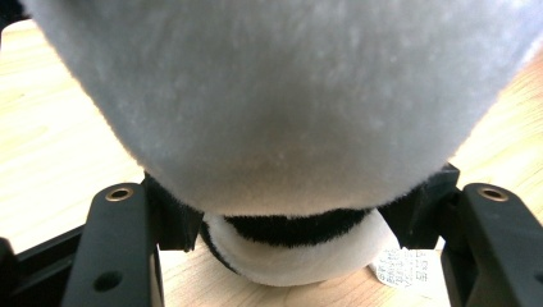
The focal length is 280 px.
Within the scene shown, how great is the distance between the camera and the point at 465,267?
7.0cm

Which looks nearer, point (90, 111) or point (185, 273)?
point (185, 273)

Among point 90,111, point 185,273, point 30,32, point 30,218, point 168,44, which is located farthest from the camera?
point 30,32

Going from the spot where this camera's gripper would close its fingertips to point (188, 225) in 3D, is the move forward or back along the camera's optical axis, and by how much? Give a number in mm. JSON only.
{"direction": "back", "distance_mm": 26}

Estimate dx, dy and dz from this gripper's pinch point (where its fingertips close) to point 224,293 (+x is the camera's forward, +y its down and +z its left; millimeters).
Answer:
(47, 83, 31)

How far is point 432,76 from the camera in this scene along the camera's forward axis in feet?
0.140

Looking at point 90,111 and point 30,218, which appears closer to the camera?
point 30,218

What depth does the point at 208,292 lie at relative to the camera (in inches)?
6.09

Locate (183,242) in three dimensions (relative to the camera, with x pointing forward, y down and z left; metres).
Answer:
(0.083, 0.027, 0.026)

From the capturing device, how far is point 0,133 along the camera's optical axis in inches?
9.17

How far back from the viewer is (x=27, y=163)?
213mm

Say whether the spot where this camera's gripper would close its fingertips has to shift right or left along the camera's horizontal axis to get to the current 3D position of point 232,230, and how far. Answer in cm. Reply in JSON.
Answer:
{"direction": "left", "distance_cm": 1.8}

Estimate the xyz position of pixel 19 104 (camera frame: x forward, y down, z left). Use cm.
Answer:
(25.8, -4.6, 23.6)

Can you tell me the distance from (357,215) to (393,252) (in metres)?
0.094

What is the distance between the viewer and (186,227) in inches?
3.19

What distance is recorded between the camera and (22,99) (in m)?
0.263

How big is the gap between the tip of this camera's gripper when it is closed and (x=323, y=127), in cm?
6.1

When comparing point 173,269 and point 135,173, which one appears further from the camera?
point 135,173

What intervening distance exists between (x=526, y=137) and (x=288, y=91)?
285mm

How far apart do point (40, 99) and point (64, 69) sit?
1.99 inches

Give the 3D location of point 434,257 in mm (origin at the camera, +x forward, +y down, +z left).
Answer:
(168, 63, -99)

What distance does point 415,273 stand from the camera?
16.2cm

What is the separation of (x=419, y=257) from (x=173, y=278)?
0.481 ft

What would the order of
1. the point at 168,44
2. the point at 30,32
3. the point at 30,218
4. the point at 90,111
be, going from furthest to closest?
the point at 30,32, the point at 90,111, the point at 30,218, the point at 168,44

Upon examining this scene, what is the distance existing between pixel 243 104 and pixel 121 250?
40 mm

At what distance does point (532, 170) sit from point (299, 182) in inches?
9.81

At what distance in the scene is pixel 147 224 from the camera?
65 millimetres
